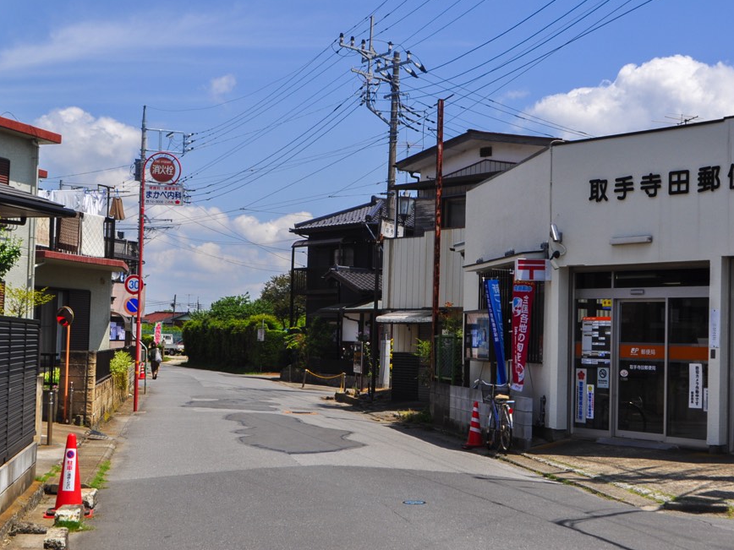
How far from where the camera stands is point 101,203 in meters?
34.2

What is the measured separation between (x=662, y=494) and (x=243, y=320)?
51548 millimetres

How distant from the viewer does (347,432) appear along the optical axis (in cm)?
1834

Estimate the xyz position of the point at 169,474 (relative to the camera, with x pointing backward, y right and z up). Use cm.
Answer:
(-1252, -302, -305)

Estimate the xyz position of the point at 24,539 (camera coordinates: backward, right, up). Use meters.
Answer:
(-8.24, -3.45, -2.66)

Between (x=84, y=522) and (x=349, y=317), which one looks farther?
(x=349, y=317)

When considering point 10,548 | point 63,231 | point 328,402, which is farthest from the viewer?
point 328,402

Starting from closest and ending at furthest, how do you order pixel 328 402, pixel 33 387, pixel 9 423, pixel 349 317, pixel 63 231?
pixel 9 423, pixel 33 387, pixel 63 231, pixel 328 402, pixel 349 317

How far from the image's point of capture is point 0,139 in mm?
20481

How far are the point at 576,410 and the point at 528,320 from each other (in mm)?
2009

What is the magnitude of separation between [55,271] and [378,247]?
11.8 metres

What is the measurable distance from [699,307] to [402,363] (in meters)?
13.5

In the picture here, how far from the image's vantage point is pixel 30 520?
9.21m

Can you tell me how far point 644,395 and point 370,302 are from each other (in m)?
27.9

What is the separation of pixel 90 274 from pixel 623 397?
56.5ft

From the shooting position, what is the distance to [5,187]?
640 inches

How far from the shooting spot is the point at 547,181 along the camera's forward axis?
1678cm

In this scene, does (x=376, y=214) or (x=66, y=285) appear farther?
(x=376, y=214)

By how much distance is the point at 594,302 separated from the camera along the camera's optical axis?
1625 centimetres

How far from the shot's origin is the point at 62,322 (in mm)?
16806

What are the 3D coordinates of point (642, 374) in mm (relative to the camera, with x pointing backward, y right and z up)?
(-15366, 5177, -1876)

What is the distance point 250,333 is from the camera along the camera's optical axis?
188 ft

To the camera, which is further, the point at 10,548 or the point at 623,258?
the point at 623,258
